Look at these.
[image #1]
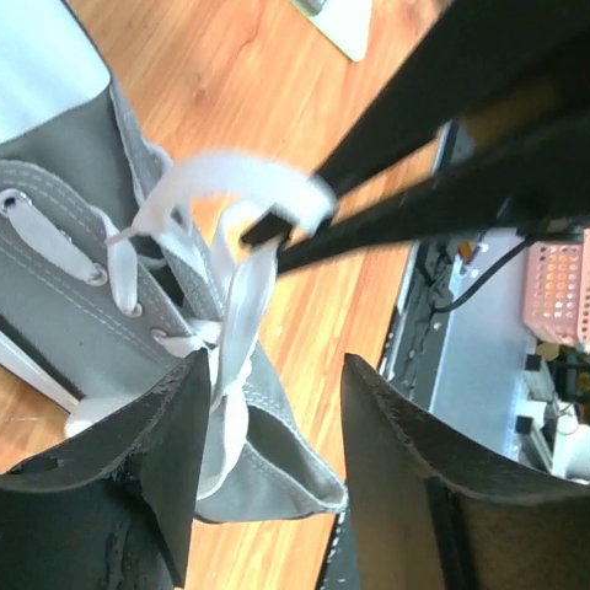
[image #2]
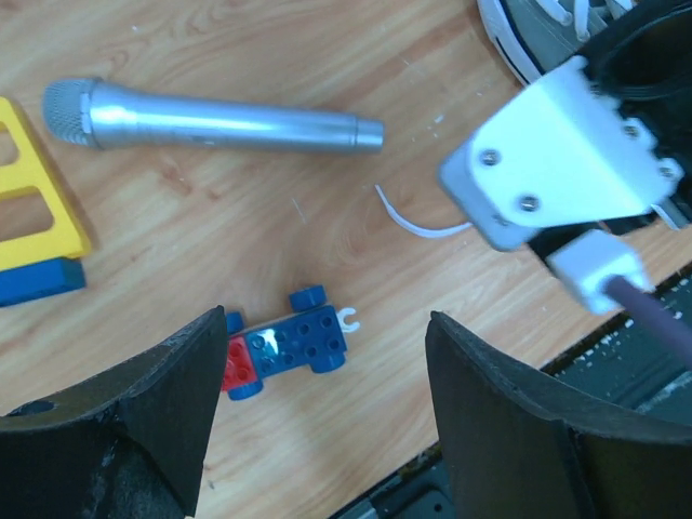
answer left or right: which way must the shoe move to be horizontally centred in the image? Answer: left
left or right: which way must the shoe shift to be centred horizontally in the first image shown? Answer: right
